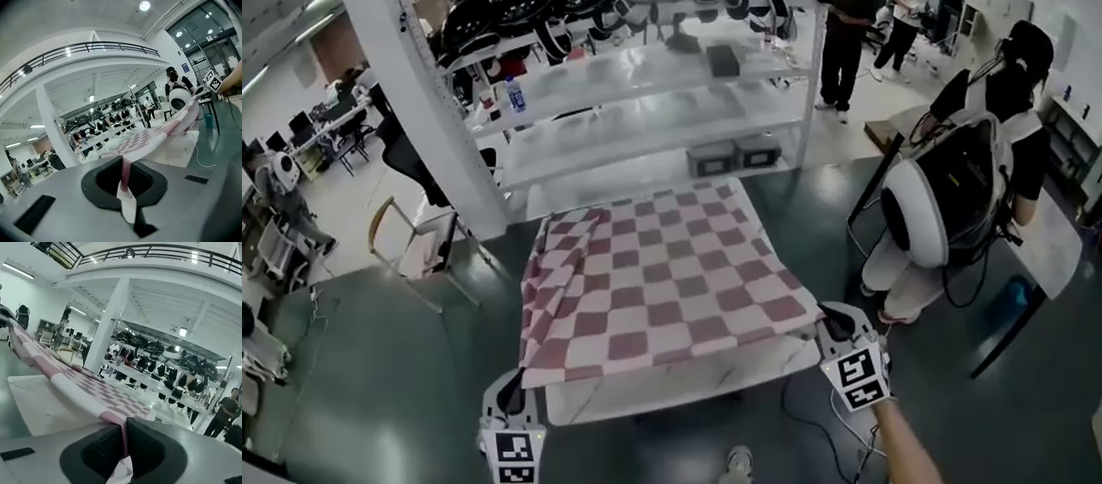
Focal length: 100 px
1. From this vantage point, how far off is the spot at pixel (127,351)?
2.4 meters.
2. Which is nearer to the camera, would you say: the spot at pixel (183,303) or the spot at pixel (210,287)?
The spot at pixel (210,287).
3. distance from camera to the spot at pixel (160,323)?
4.0 meters.
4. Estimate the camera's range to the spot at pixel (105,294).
3.4 meters.
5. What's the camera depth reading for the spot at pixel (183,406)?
1.8 meters.
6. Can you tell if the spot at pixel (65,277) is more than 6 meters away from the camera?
No.
